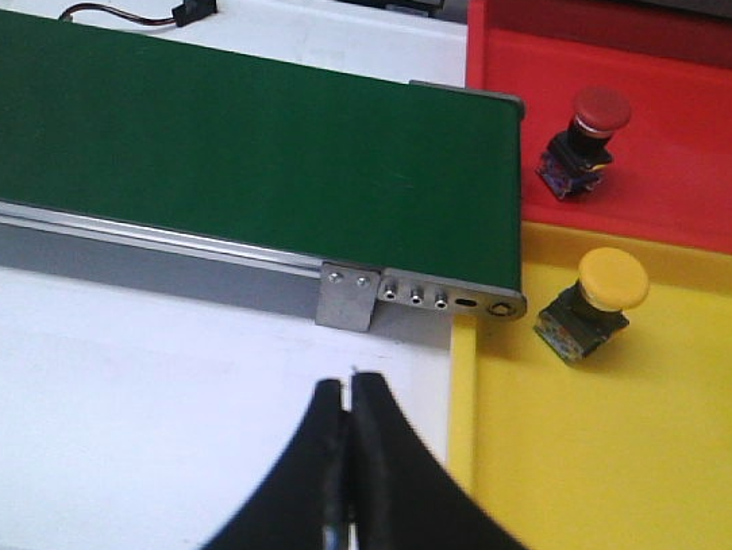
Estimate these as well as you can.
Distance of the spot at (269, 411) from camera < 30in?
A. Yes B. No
A. Yes
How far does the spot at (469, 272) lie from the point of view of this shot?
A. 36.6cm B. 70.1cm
A. 36.6cm
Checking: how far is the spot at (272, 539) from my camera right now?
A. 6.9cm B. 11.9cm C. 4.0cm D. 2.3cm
A. 6.9cm
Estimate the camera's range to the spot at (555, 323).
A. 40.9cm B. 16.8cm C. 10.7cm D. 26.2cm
A. 40.9cm
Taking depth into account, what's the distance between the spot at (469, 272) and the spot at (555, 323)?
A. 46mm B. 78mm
B. 78mm
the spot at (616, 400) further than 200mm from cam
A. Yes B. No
A. Yes
